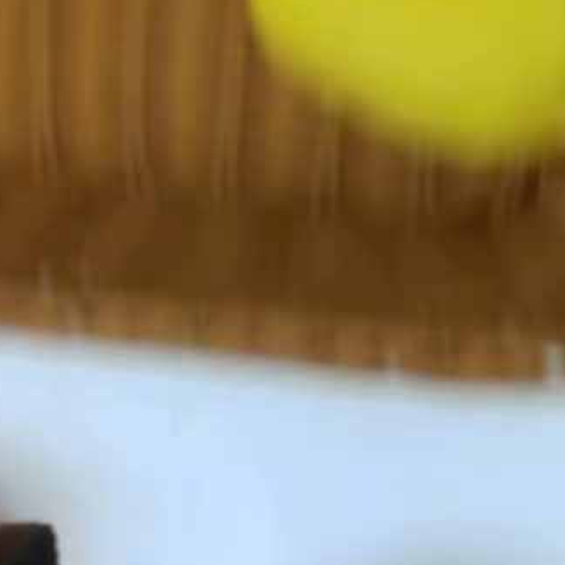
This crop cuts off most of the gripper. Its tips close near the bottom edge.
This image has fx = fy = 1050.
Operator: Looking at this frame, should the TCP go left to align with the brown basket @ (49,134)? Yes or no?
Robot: Yes
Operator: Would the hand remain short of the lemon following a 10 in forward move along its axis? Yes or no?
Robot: No
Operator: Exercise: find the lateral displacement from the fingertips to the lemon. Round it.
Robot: Right 1 in
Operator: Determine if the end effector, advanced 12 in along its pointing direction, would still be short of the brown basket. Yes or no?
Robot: No
